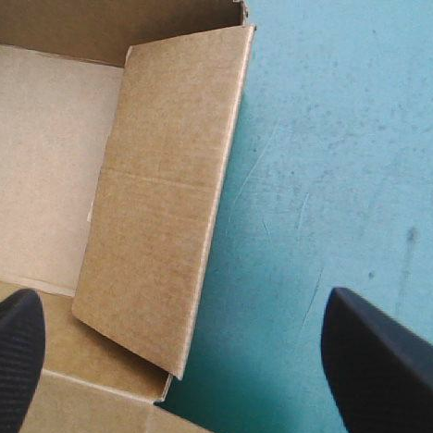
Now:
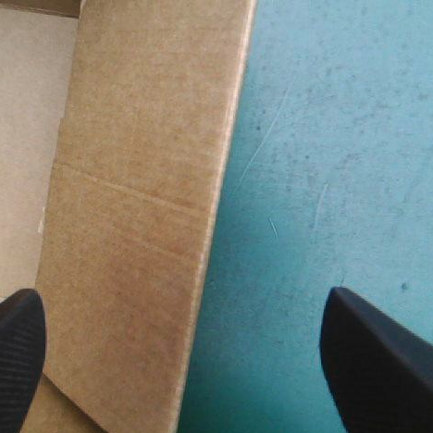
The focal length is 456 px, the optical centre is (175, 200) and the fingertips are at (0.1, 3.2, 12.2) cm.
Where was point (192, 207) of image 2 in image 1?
[204, 186]
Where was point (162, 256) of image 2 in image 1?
[182, 222]
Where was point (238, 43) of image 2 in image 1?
[237, 76]
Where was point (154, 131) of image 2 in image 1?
[179, 138]
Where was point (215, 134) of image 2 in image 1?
[220, 135]
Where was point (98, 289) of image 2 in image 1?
[134, 253]
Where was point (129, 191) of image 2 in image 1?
[159, 181]
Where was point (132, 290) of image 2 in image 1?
[160, 249]
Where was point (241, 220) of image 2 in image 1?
[240, 221]
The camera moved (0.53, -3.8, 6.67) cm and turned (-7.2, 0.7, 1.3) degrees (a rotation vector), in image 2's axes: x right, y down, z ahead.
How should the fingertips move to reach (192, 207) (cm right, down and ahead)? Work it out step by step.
In image 1: (204, 186)
Lens distortion: small
Without the rotation = (204, 186) rotated by (7.2, -0.7, -1.3) degrees = (198, 128)
Parallax in y = 128 - 207 = -79 px
Pixels from centre = 128 - 200 = -72 px
Depth = (focal length * move down - pixels from centre * move ahead) / parallax = (456 * (-3.8) - (-72) * 6.67) / (-79) = (-1732.8 - (-480.24)) / (-79) = -1252.56 / (-79) = 15.9 cm
Right of the camera = (x - centre x) * depth / focal length = (192 - 175) * 15.9 / 456 = 0.6 cm
Down from the camera = (y - centre y) * depth / focal length = (207 - 200) * 15.9 / 456 = 0.2 cm
From the fingertips = (right, down, depth) - fingertips = (0.6, 0.2, 15.9) - (0.1, 3.2, 12.2) = (0.5, -3.0, 3.7) cm
Between the fingers? no
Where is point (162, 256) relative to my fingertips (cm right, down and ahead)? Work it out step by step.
In image 1: (182, 222)
Lens distortion: small
Without the rotation = (182, 222) rotated by (7.2, -0.7, -1.3) degrees = (176, 165)
Parallax in y = 165 - 256 = -91 px
Pixels from centre = 165 - 200 = -35 px
Depth = (focal length * move down - pixels from centre * move ahead) / parallax = (456 * (-3.8) - (-35) * 6.67) / (-91) = (-1732.8 - (-233.45)) / (-91) = -1499.35 / (-91) = 16.5 cm
Right of the camera = (x - centre x) * depth / focal length = (162 - 175) * 16.5 / 456 = -0.5 cm
Down from the camera = (y - centre y) * depth / focal length = (256 - 200) * 16.5 / 456 = 2.0 cm
From the fingertips = (right, down, depth) - fingertips = (-0.5, 2.0, 16.5) - (0.1, 3.2, 12.2) = (-0.6, -1.2, 4.3) cm
Between the fingers? no
